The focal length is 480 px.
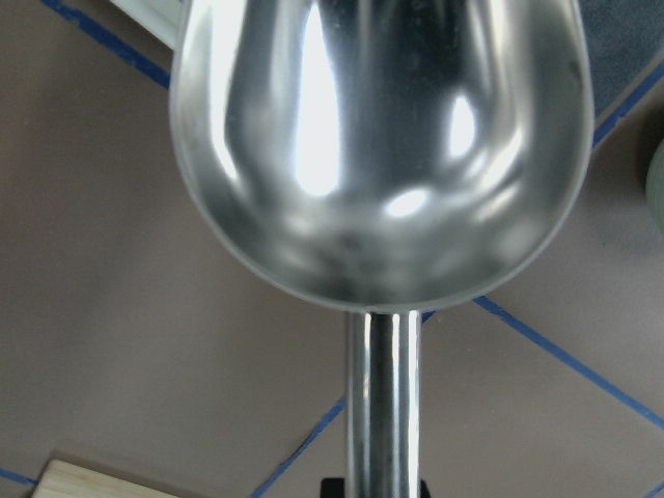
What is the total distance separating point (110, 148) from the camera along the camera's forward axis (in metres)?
0.330

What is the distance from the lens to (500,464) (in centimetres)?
51.4

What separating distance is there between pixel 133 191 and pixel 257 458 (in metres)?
0.288

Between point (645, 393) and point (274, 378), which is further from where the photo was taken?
point (645, 393)

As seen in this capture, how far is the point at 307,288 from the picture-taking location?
0.405ft

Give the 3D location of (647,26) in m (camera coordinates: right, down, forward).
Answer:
(0.209, -0.147, 0.317)

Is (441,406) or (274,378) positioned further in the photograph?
(441,406)

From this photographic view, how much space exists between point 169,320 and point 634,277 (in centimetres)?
40.4

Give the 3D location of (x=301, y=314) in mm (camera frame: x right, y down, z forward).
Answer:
(-27, 57, 406)

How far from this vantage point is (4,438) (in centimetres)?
43.0

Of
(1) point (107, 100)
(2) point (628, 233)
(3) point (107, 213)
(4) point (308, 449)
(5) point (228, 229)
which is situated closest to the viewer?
(5) point (228, 229)

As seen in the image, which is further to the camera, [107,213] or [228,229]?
[107,213]

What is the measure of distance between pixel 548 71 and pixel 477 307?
0.302 metres

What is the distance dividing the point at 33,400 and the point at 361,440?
414 mm

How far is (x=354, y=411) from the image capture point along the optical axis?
0.114m

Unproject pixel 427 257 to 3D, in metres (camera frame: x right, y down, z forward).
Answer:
(0.026, 0.003, 0.132)

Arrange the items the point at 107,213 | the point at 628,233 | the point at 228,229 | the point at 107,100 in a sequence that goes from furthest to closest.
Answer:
the point at 628,233, the point at 107,213, the point at 107,100, the point at 228,229

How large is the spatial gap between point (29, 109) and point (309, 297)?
0.955ft

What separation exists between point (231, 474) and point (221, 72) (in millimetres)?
446

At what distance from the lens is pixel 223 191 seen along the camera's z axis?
5.19 inches

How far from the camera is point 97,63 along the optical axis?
306 mm

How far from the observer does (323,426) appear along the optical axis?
464 mm

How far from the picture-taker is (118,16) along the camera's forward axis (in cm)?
29.6
